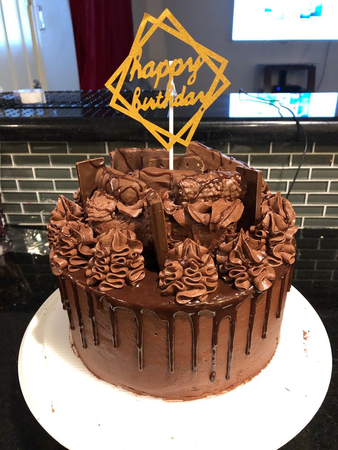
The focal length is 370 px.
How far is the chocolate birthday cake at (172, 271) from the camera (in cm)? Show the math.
Edge pixels: (193, 141), (193, 398)
Actual size: about 23.3 cm
Apparent size = 398 - 141 = 257 px
Depth = focal length * actual size / apparent size = 370 * 23.3 / 257 = 33.5 cm
